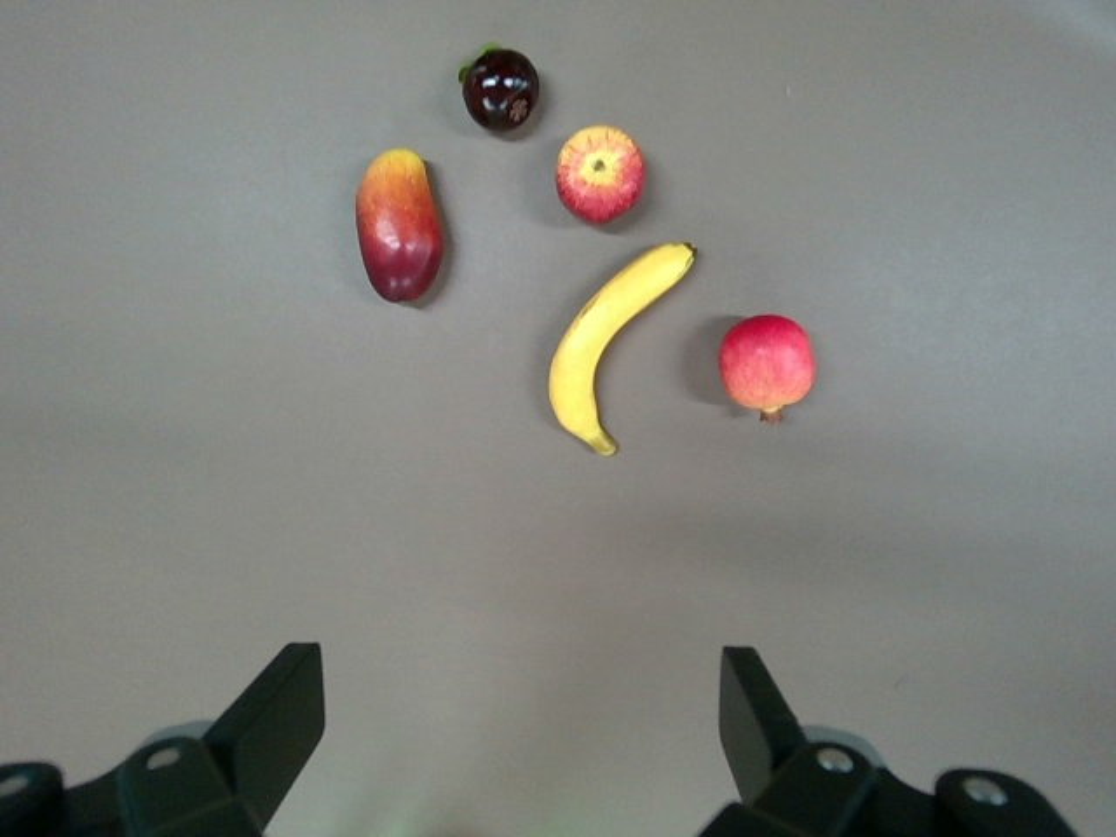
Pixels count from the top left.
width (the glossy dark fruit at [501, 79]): 5.8 centimetres.
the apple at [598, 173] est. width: 6.7 centimetres.
